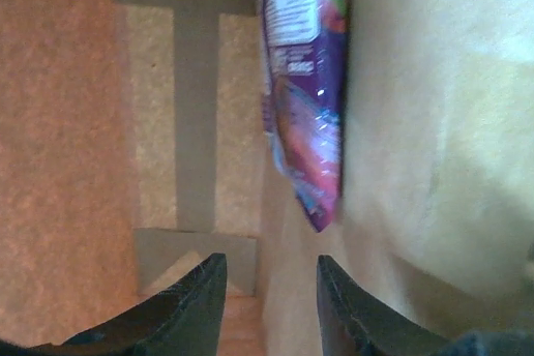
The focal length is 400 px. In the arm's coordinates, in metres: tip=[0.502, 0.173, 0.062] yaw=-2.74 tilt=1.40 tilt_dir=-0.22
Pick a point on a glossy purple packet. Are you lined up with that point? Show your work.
Glossy purple packet: at (294, 46)
Spot straight below the gripper: (375, 258)
Gap right in the picture ≈ -0.060 m
Gap up in the picture ≈ 0.085 m
Picture right, in the arm's axes = (cos(yaw), sin(yaw)) = (cos(-2.74), sin(-2.74)) = (-0.920, -0.391)
Picture up, in the arm's axes = (-sin(yaw), cos(yaw)) = (0.391, -0.920)
Move = gap right × picture right + gap up × picture up = -0.060 × (-0.920, -0.391) + 0.085 × (0.391, -0.920) = (0.088, -0.055) m
Goal = tip + move = (0.502, 0.173) + (0.088, -0.055) = (0.590, 0.118) m
Length of the move = √(0.088² + (-0.055)²) = 0.104 m
Lined up (within 0.02 m)? 0.104 ≥ 0.02, so no
